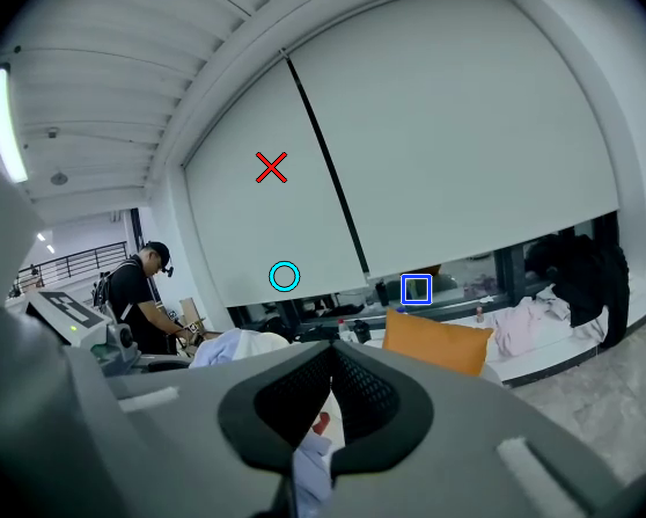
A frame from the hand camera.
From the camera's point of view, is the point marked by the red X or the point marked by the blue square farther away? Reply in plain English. the point marked by the blue square
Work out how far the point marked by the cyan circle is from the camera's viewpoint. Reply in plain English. That's 1.3 m.
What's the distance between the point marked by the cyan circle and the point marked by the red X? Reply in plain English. Around 0.8 m.
